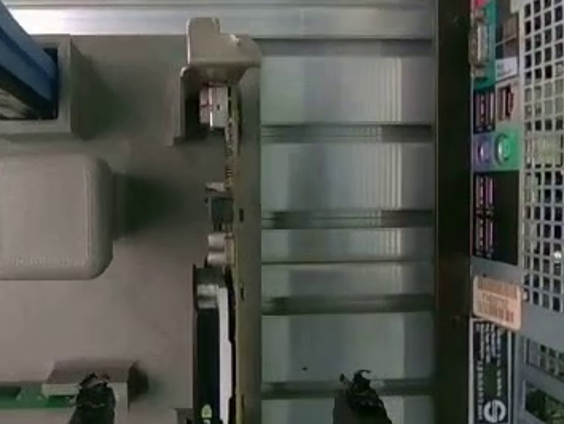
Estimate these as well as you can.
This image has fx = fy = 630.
thin flat gpu in frame: yes
